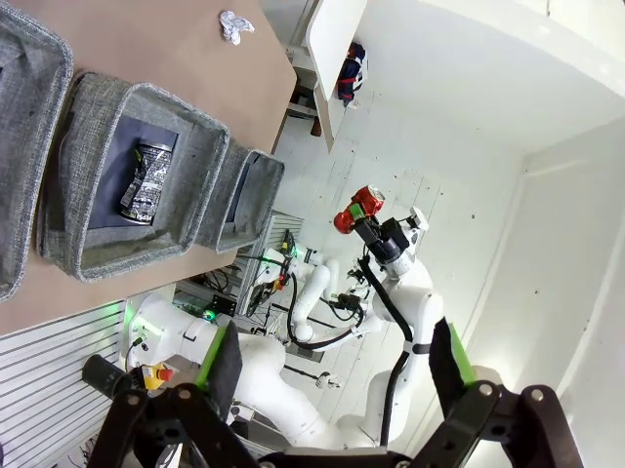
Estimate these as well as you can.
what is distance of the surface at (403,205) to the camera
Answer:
3.62 m
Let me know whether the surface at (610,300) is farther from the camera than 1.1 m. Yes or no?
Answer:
yes
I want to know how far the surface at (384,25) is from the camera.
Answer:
2.05 m
